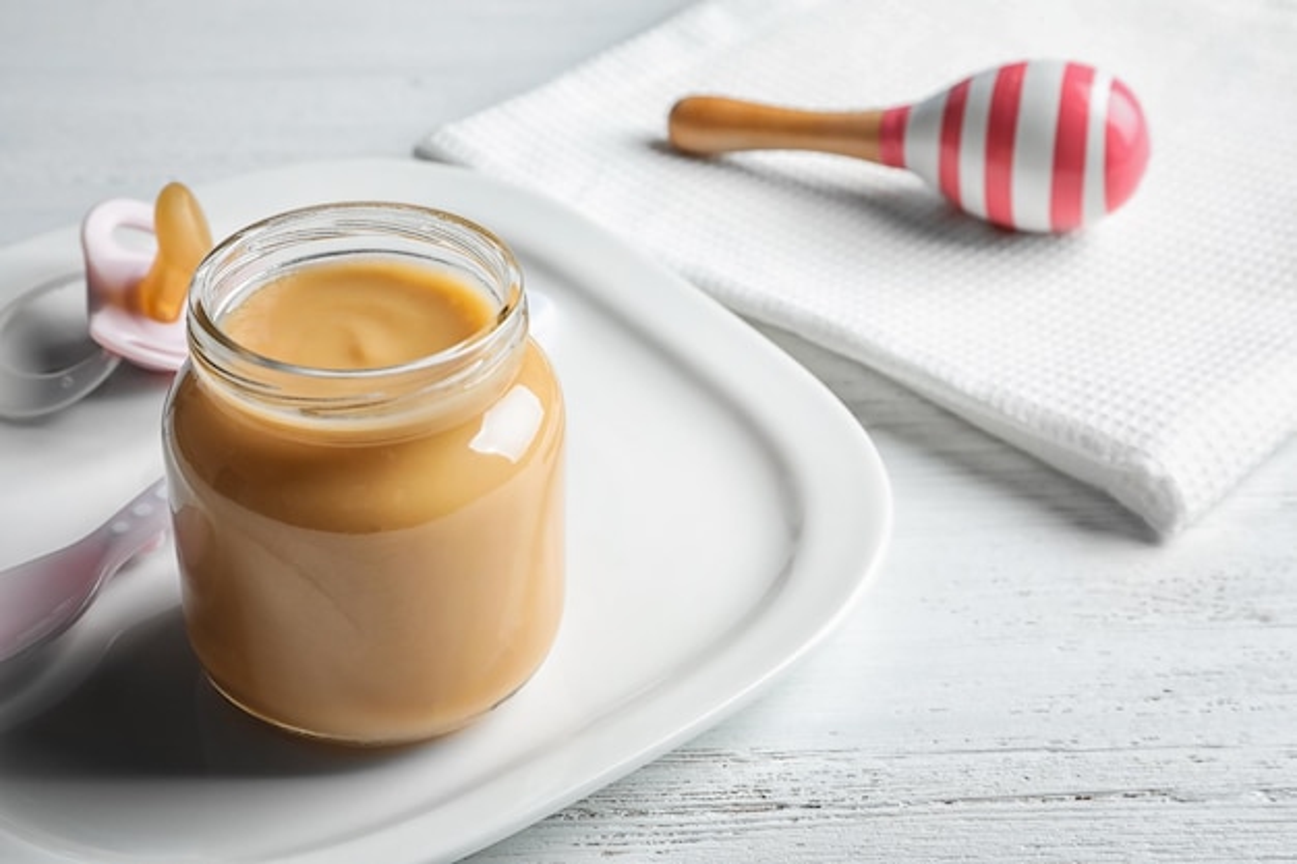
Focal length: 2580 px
The z-distance from the camera to the spot at <340, 249> is 0.452 m.
Measured point to point, the spot at <202, 562> and the spot at <1068, 740> are 0.156 m apart.
The glass jar is at a depth of 0.417 m.
The depth of the spot at <1082, 624> is 0.486 m.
Relative to the camera, the wooden maraca handle seen at <769, 129> is deeper than the jar rim seen at <359, 384> by 0.200 m.
